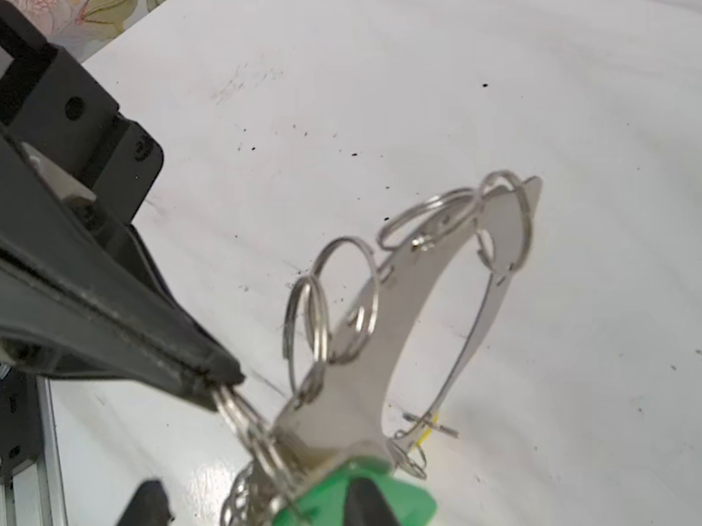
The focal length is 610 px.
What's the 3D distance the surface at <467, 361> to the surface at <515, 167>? That's roughly 12.0 centimeters.
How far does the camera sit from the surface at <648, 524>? The surface at <648, 524> sits about 32.0 centimeters away.
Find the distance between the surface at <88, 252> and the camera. 11.3 centimeters from the camera.
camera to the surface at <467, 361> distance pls Looks like 36.7 centimeters.
